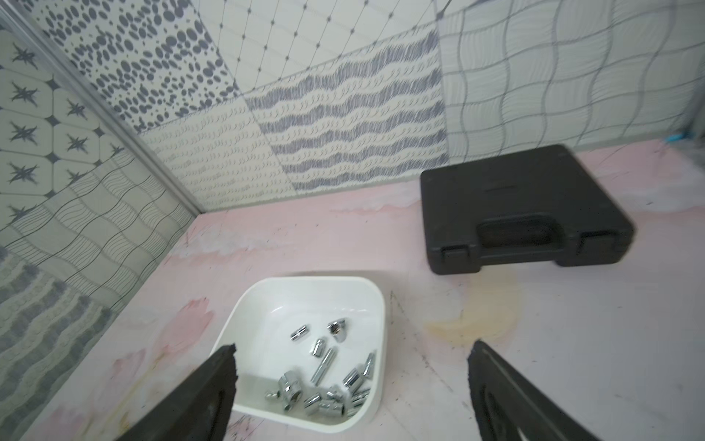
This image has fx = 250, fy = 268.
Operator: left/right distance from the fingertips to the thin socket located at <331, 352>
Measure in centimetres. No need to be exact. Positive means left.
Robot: 3
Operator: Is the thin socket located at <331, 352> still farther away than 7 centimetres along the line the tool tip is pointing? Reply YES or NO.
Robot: YES.
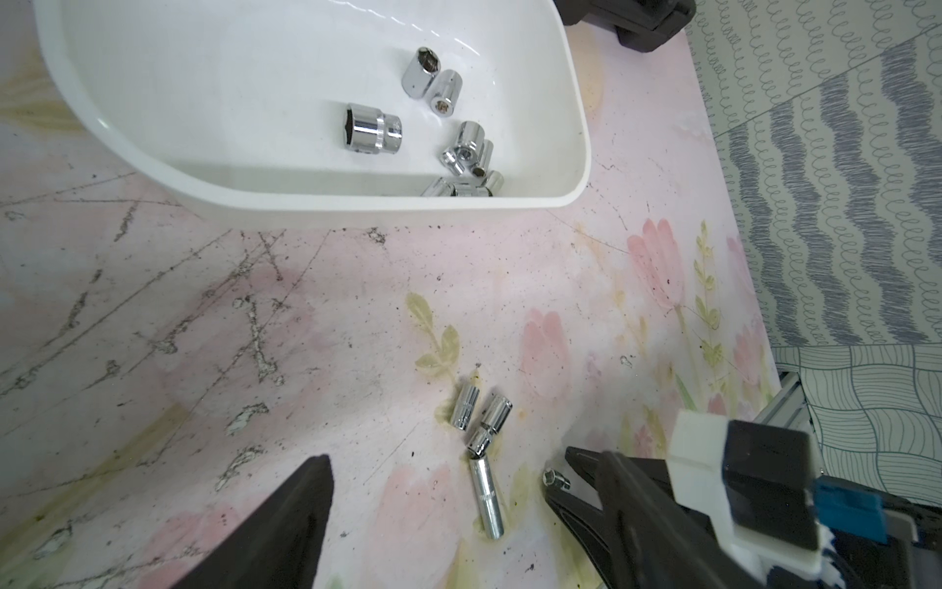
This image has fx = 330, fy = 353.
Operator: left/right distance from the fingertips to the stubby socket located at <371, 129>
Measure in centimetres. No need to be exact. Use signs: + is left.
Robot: 6
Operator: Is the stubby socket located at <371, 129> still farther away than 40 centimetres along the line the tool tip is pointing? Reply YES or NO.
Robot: NO.
